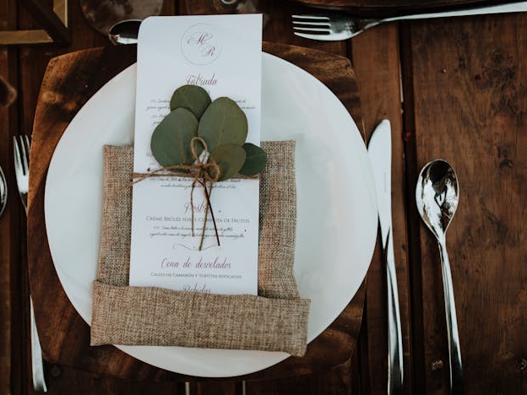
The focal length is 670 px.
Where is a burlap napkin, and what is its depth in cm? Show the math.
Position in the image: (198, 308)
Opposite edges: (95, 281), (292, 274)
Apparent span = sqrt((292 - 95)^2 + (281 - 274)^2) = 197 px
True span: about 15.2 cm
Distance from the camera = focal length * true span / apparent span = 670 * 15.2 / 197 = 51.7 cm
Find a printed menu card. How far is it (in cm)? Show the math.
Position in the image: (172, 197)
Opposite edges: (190, 290), (198, 17)
Apparent span = sqrt((198 - 190)^2 + (290 - 17)^2) = 273 px
True span: about 21.8 cm
Distance from the camera = focal length * true span / apparent span = 670 * 21.8 / 273 = 53.5 cm
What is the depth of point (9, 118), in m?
0.69
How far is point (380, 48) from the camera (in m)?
0.68
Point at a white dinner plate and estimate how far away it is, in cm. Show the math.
Position in the image: (316, 187)
Opposite edges: (45, 208), (374, 202)
Apparent span = sqrt((374 - 45)^2 + (208 - 202)^2) = 329 px
True span: about 26.2 cm
Distance from the camera = focal length * true span / apparent span = 670 * 26.2 / 329 = 53.4 cm
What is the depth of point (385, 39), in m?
0.68
